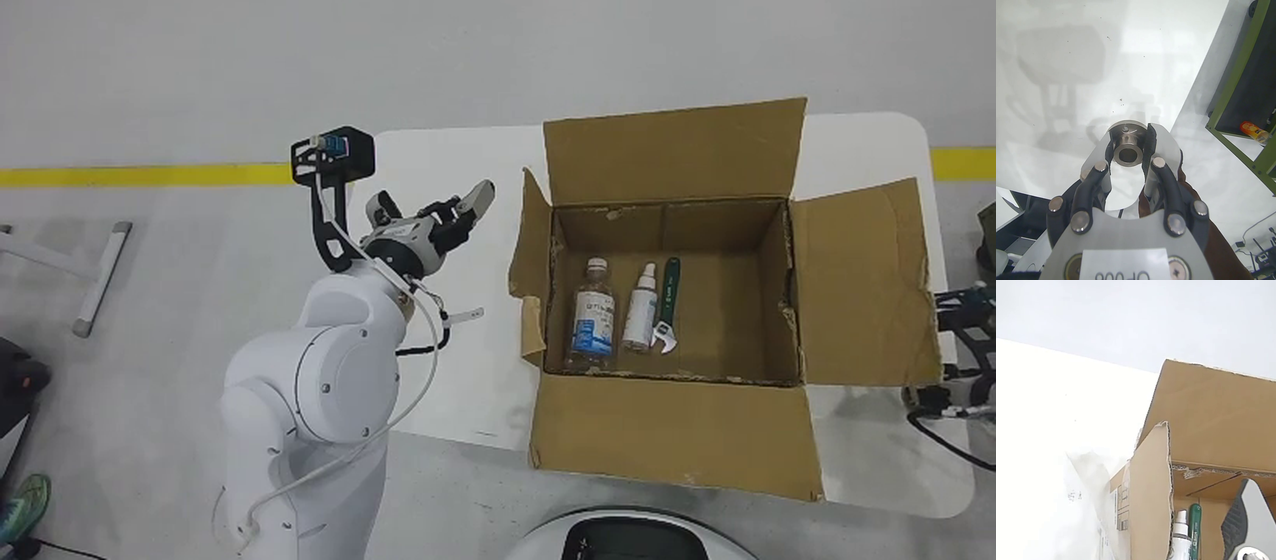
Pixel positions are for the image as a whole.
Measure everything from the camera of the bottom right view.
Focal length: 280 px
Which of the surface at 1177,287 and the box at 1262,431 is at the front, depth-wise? box at 1262,431
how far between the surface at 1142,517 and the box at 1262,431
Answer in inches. 7.8
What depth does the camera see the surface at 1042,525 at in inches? 16.3
